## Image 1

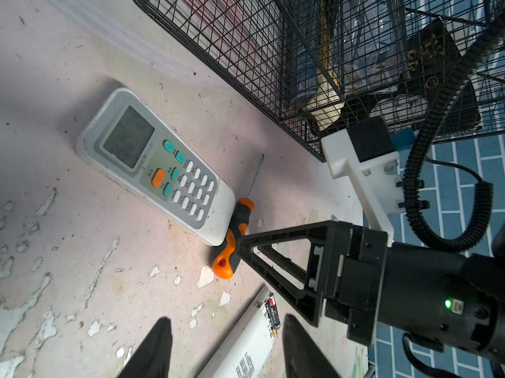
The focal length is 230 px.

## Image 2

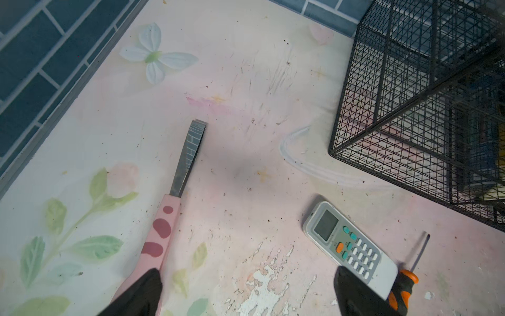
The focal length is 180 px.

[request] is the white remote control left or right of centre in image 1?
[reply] left
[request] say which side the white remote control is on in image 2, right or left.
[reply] right
